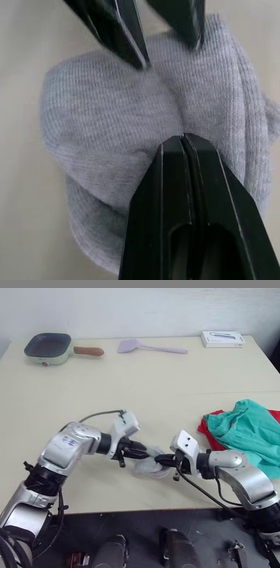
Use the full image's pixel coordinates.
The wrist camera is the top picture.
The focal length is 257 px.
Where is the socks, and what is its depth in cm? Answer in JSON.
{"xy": [146, 121], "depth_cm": 10.1}
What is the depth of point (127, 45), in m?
0.086
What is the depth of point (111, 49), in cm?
8.8
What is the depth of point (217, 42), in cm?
10.2
